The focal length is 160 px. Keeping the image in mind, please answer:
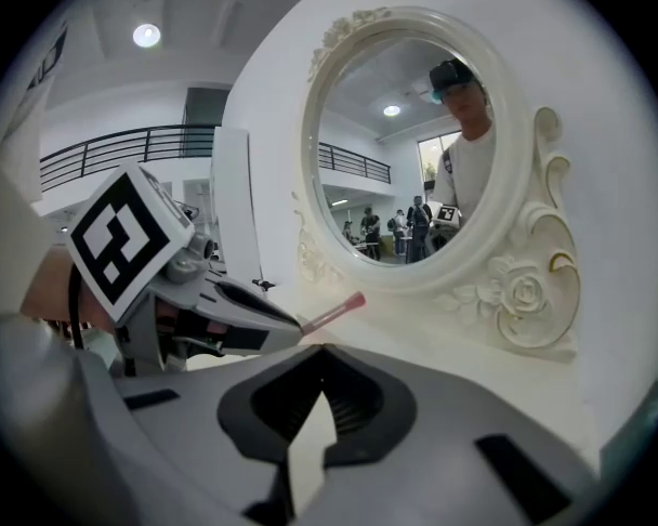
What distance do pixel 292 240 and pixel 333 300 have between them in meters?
0.34

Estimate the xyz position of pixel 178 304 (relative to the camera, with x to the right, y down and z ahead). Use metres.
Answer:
(-0.087, 0.024, 0.072)

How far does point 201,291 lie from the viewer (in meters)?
0.10

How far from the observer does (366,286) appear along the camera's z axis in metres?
0.35

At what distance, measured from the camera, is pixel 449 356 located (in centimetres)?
18.4

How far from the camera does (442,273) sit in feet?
0.72

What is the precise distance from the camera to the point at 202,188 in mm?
2797

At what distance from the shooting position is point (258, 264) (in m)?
1.17

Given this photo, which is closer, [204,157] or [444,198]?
[444,198]

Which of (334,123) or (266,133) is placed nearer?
(334,123)

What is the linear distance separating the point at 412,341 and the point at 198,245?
30.6cm

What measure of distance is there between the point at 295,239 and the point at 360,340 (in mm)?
472

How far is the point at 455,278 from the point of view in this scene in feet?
0.68

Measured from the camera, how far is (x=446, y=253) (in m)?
0.21

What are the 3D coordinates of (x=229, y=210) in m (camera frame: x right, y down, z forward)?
(-0.689, -0.367, 1.005)

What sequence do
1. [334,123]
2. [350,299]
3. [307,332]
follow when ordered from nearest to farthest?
[307,332] < [350,299] < [334,123]

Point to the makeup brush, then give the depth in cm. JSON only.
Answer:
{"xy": [337, 311], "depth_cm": 17.4}

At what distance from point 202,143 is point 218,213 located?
3224 mm
